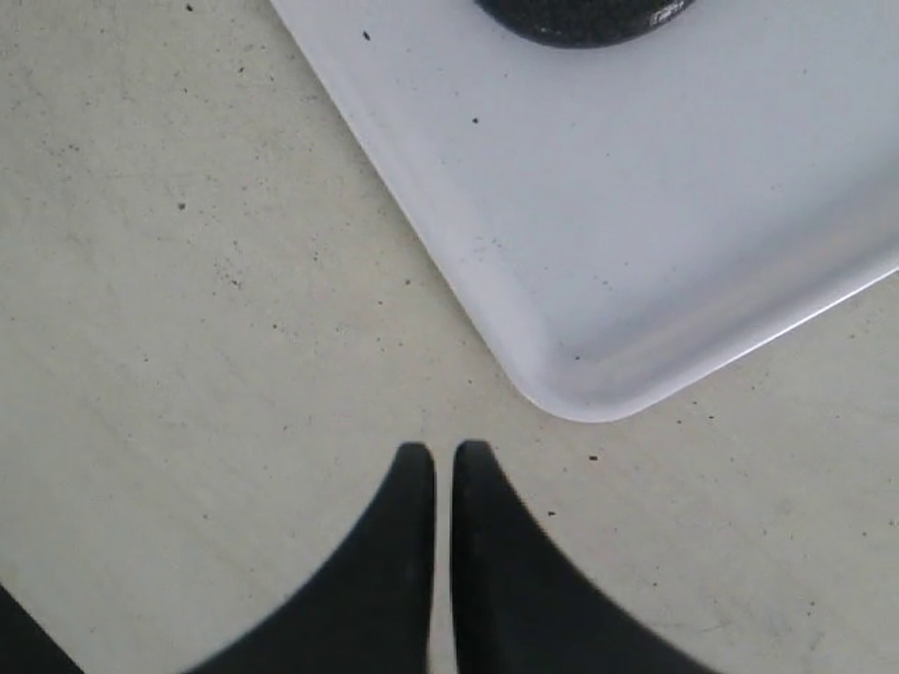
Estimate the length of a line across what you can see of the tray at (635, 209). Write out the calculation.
Physical size ~ 12.2 cm
Edges: (586, 51), (586, 420)
Size in the image = 420 - 51 = 369 px
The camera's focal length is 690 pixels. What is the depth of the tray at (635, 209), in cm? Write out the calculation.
Depth = focal length * physical size / size in the image = 690 * 12.2 / 369 = 22.8 cm
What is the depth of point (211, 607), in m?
0.279
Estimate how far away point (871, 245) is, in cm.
21.6
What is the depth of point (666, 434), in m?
0.239
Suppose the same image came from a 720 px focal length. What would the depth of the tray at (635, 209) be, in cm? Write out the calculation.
Depth = focal length * physical size / size in the image = 720 * 12.2 / 369 = 23.8 cm
